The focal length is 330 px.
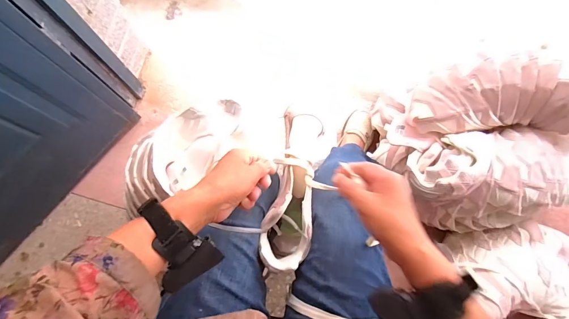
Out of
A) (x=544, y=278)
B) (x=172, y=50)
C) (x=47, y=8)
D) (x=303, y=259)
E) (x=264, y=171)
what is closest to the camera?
(x=264, y=171)

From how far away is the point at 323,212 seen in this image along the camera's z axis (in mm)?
476

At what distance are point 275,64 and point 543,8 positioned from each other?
106.0 cm

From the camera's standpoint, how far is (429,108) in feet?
2.28

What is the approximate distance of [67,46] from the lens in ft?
2.32

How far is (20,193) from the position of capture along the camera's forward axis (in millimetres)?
773

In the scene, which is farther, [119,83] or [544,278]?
[119,83]

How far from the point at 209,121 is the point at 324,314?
38.4 cm

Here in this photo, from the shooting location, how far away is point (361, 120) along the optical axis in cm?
93.5

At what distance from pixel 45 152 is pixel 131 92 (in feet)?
0.93

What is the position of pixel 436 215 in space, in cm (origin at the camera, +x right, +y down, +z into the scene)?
(36.7, 13.6, 80.5)

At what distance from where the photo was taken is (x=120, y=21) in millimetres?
887

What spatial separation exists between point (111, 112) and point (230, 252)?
0.62m

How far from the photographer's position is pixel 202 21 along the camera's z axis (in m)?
1.14

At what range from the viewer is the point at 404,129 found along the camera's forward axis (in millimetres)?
750

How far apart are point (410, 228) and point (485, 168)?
0.42m

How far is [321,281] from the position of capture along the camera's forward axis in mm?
446

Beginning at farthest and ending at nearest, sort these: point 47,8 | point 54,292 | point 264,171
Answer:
point 47,8, point 264,171, point 54,292

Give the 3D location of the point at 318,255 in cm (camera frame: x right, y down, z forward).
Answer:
(4.8, 13.3, 46.2)

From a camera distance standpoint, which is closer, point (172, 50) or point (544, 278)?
point (544, 278)

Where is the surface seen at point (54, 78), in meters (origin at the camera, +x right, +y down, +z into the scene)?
(-0.481, -0.170, 0.696)

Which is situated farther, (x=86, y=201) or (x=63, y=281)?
(x=86, y=201)

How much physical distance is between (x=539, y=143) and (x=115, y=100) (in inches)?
38.85
